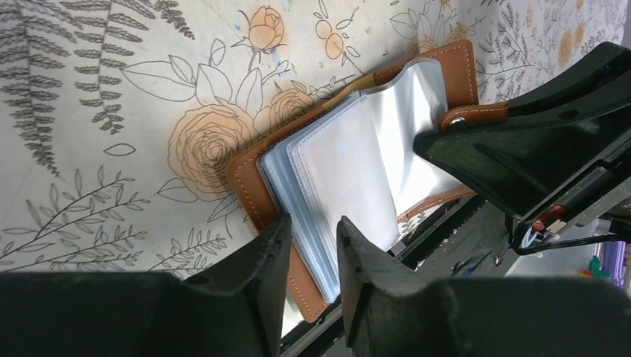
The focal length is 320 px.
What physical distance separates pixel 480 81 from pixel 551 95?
0.250 ft

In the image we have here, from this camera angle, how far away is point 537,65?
316 millimetres

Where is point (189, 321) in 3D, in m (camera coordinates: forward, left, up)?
(0.037, 0.015, -0.016)

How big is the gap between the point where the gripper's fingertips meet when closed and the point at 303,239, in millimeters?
12

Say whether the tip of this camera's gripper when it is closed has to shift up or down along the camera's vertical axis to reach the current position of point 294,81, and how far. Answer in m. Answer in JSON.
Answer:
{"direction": "up", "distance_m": 0.067}

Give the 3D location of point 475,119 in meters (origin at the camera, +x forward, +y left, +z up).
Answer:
(0.189, -0.095, 0.037)

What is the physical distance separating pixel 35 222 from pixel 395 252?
219 mm

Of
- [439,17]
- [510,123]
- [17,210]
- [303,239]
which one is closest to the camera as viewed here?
[17,210]

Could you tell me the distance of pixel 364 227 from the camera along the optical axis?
18.3 cm

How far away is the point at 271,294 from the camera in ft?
0.25

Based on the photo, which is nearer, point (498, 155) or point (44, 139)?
point (44, 139)

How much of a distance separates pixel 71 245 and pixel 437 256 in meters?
0.25

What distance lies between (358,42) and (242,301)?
6.17 inches

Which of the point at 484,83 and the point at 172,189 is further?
the point at 484,83

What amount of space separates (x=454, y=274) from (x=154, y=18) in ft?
0.97

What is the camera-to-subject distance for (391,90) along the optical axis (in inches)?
6.77

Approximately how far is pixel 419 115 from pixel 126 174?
0.507ft

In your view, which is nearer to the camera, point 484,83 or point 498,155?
point 498,155

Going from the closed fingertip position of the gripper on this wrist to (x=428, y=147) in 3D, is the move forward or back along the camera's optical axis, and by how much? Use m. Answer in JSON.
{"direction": "forward", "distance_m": 0.045}

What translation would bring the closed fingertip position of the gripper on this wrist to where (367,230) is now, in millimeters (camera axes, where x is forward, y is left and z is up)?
(35, -31, -10)

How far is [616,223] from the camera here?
0.32 m

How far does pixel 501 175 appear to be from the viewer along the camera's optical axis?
0.635 feet

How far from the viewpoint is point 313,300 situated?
0.17 m

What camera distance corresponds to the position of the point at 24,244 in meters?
0.10

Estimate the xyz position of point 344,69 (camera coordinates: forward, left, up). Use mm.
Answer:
(169, -15, 59)

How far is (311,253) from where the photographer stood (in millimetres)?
161

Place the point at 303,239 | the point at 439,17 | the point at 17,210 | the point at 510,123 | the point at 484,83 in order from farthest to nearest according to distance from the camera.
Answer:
the point at 484,83 > the point at 439,17 > the point at 510,123 > the point at 303,239 > the point at 17,210
